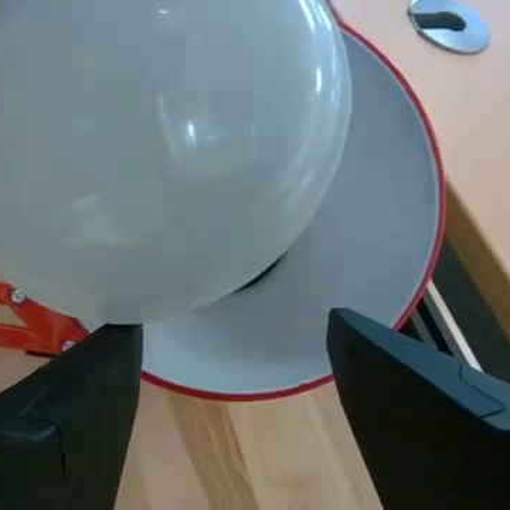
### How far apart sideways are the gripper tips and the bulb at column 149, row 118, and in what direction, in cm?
2.1 centimeters left

